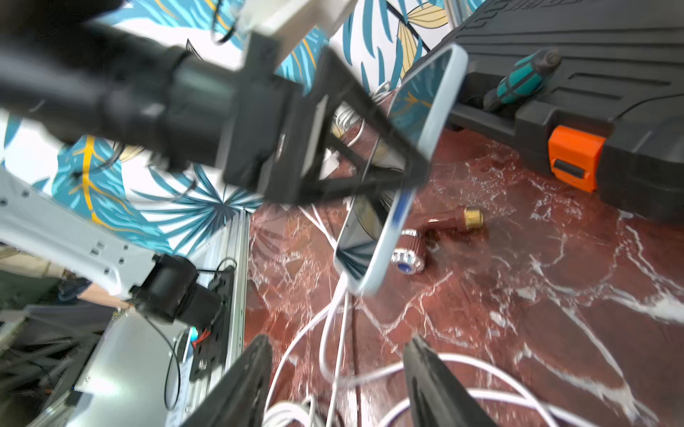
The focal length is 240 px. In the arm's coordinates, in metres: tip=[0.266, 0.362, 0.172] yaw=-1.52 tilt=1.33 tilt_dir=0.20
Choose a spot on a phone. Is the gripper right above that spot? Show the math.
Phone: at (362, 260)
Spot straight below the gripper: (446, 418)
Error right in the image ≈ 0.000 m
Error up in the image ≈ 0.058 m
Image right, in the arm's axes = (cos(yaw), sin(yaw)) = (cos(-1.52), sin(-1.52)) = (0.051, -0.999)
Image up, in the arm's axes = (-sin(yaw), cos(yaw)) = (0.999, 0.051)
Move = error right · image right + error up · image up = 0.000 · (0.051, -0.999) + 0.058 · (0.999, 0.051) = (0.058, 0.003) m
Goal = tip + move = (0.266, 0.362) + (0.058, 0.003) = (0.324, 0.365) m
Distance to move = √(0.058² + 0.003²) = 0.058 m
Lined up (within 0.02 m)? 0.058 ≥ 0.02, so no
